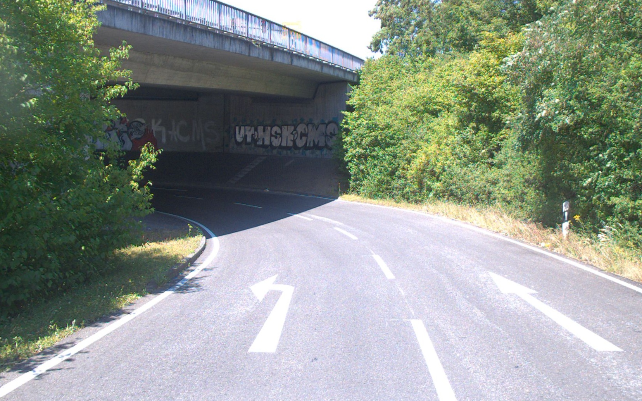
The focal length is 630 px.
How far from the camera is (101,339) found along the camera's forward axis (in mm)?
6340

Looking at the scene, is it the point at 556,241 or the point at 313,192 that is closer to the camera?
the point at 556,241

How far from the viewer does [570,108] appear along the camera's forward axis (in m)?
12.7

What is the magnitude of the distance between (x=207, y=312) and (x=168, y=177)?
3599 cm

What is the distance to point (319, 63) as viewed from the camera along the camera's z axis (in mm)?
30589

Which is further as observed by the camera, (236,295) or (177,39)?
(177,39)

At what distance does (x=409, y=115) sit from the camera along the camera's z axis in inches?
1117

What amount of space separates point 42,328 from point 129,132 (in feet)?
139

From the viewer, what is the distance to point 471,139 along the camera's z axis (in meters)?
23.9

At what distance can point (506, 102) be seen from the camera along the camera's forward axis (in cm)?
2451

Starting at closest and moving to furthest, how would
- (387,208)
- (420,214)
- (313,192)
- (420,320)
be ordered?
(420,320)
(420,214)
(387,208)
(313,192)

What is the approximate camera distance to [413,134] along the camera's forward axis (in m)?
27.6

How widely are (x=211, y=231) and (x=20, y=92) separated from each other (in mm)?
12445

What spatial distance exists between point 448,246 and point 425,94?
16.4 m

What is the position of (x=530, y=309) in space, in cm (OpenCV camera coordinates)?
(260, 129, 777)

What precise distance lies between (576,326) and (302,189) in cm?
2763

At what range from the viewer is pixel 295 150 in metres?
40.8

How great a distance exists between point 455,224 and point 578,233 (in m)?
4.96

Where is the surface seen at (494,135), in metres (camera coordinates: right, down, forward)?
(6.61, -2.39, 23.80)

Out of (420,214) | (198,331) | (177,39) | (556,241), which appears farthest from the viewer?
(420,214)

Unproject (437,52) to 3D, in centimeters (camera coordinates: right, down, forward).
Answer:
(705, -855, 3766)

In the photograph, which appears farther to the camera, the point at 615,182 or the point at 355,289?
the point at 615,182

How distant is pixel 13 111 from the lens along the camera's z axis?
733 centimetres
